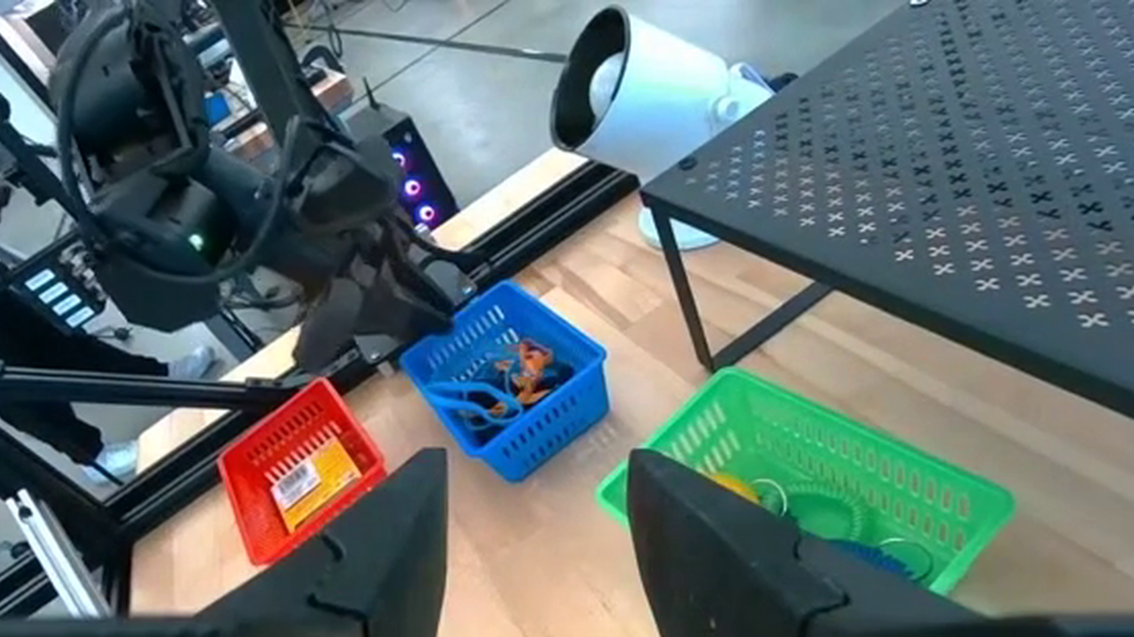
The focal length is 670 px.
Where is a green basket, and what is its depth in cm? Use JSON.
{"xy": [754, 433], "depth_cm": 39.5}
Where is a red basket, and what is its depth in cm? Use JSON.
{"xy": [312, 418], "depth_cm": 58.3}
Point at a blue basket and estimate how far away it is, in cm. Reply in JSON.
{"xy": [502, 318], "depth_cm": 56.5}
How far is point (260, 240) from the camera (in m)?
0.404
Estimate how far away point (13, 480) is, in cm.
56.2
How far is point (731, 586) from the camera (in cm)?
7.3
